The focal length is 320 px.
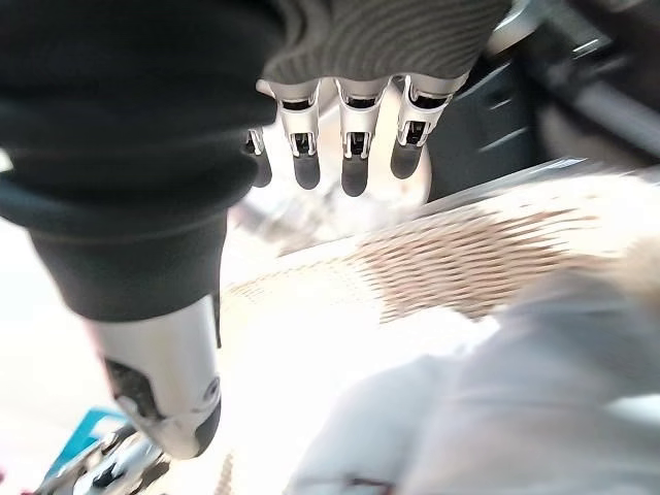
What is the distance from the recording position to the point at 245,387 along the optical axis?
0.365m

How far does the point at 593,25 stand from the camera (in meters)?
0.185

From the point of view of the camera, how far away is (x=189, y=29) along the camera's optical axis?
4.5 cm

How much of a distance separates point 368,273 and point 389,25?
225 mm

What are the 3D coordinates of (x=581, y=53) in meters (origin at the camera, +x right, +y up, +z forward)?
(0.162, 0.128, 0.196)

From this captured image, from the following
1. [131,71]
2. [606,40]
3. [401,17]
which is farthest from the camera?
[606,40]

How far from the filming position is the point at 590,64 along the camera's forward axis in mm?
196

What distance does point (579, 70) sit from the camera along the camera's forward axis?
0.200m

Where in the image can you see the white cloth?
(495,401)

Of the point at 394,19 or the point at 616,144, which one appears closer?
the point at 394,19

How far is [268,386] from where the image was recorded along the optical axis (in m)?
0.338

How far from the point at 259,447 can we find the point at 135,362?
267 mm

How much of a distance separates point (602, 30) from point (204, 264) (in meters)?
0.258

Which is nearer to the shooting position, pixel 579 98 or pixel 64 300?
pixel 64 300

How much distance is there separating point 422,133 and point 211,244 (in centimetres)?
12.6

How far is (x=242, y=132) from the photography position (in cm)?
6.1

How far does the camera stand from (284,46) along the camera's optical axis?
6.2cm

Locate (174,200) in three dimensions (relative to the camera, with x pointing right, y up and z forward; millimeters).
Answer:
(-24, 11, 57)
